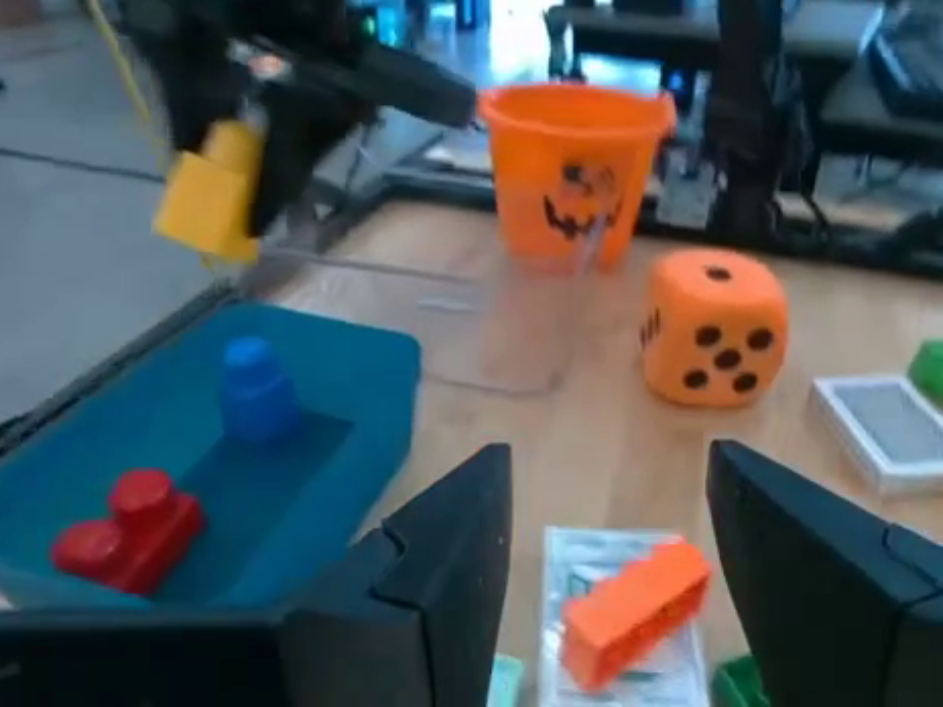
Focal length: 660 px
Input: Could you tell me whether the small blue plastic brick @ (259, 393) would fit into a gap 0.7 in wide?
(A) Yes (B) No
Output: (B)
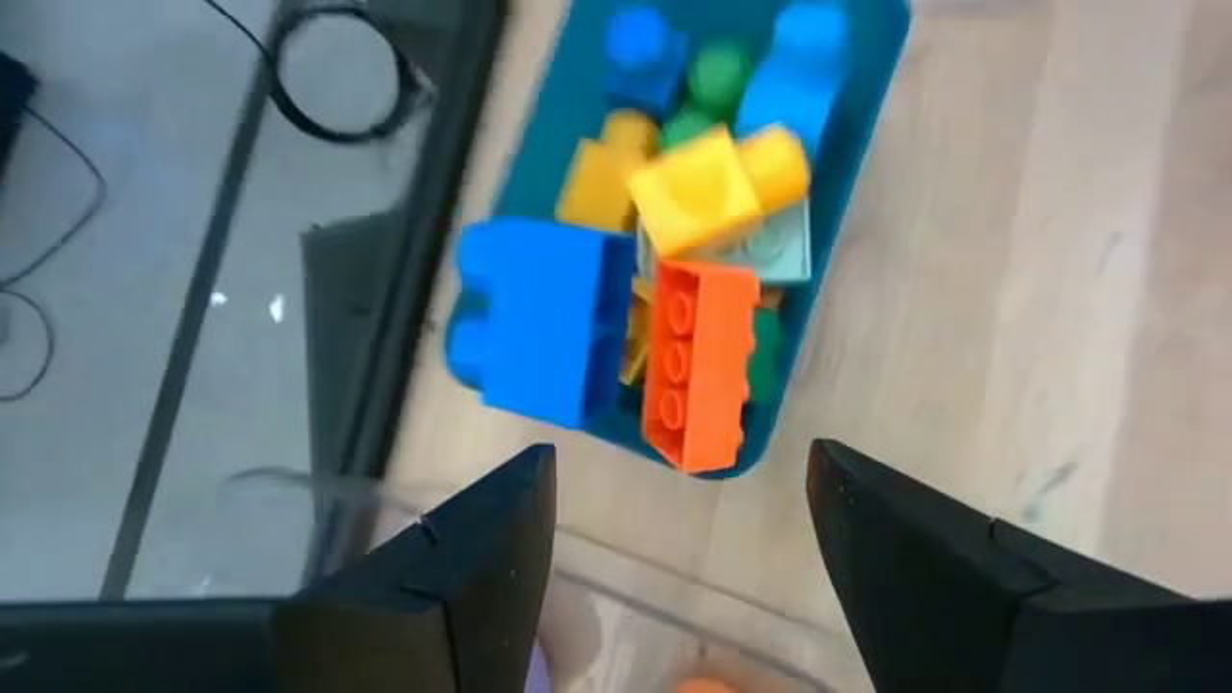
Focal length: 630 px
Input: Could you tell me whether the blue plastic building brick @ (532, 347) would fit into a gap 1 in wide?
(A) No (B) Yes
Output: (A)
